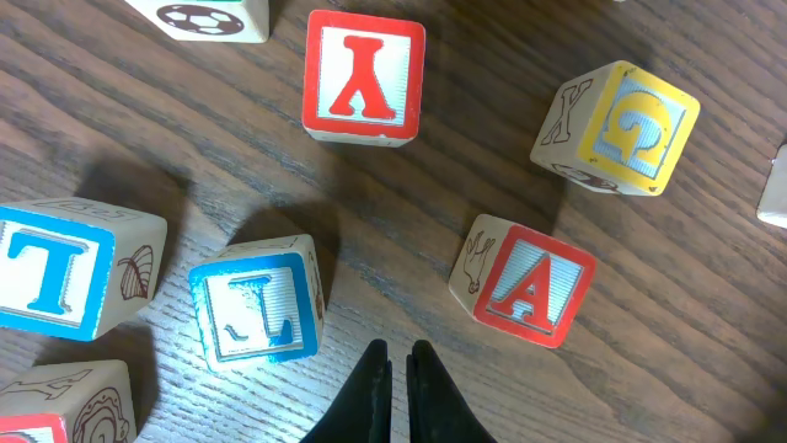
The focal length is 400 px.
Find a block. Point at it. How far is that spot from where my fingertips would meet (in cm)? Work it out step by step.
Where the fingertips would meet: pixel (392, 363), depth ≈ 9.5 cm
Block: pixel (364, 48), depth ≈ 10.1 cm
Forward = object depth - fingertip depth = 10.1 - 9.5 = 0.6 cm
Right of the fingertips ≈ -0.7 cm
Down from the fingertips ≈ -7.7 cm
Distance = sqrt(forward^2 + right^2 + down^2) = sqrt(0.6^2 + (-0.7)^2 + (-7.7)^2) = 7.8 cm
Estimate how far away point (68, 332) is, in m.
0.10
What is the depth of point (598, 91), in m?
0.11
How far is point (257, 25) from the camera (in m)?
0.11
